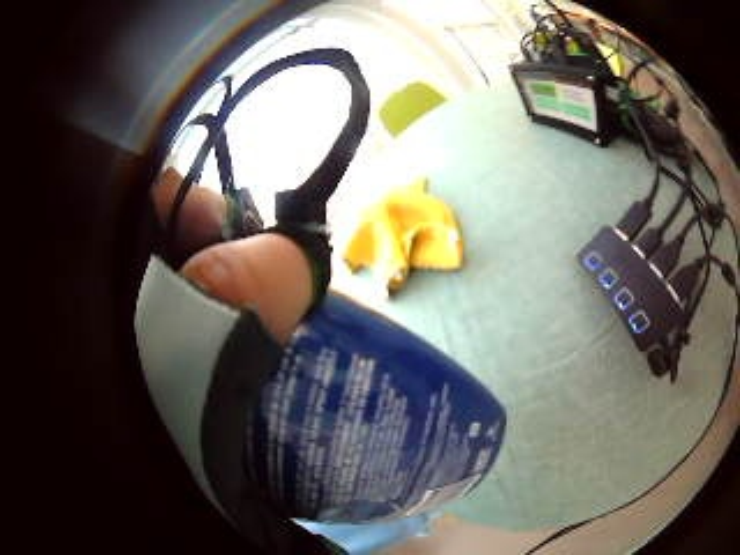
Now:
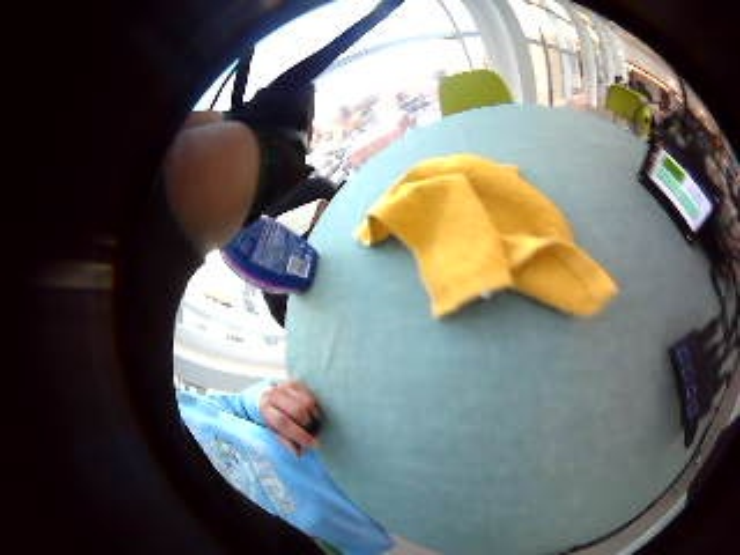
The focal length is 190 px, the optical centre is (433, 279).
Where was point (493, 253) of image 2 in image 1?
[393, 251]
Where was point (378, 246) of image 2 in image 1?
[357, 272]
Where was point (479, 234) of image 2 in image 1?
[387, 244]
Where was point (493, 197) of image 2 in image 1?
[401, 212]
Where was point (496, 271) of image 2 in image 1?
[395, 262]
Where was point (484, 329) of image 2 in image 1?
[409, 300]
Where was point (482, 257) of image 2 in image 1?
[388, 257]
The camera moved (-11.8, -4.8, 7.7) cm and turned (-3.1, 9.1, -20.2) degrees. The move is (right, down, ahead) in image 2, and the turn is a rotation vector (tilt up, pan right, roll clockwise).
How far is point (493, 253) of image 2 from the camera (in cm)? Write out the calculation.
Same point in image 1: (393, 251)
Lens distortion: small
With the camera's turn undone = (393, 251) rotated by (3.1, -9.1, 20.2) degrees = (375, 221)
Shift in x = 375 - 493 = -118 px
Pixels from centre = 375 - 433 = -58 px
Depth = (focal length · move right - pixels from centre · move ahead) / shift = (190 · (-11.8) - (-58) · 7.7) / (-118) = (-2242 - (-446.6)) / (-118) = -1795.4 / (-118) = 15.2 cm
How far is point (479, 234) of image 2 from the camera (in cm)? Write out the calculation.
Same point in image 1: (387, 244)
Lens distortion: small
With the camera's turn undone = (387, 244) rotated by (3.1, -9.1, 20.2) degrees = (371, 211)
Shift in x = 371 - 479 = -108 px
Pixels from centre = 371 - 433 = -62 px
Depth = (focal length · move right - pixels from centre · move ahead) / shift = (190 · (-11.8) - (-62) · 7.7) / (-108) = (-2242 - (-477.4)) / (-108) = -1764.6 / (-108) = 16.3 cm
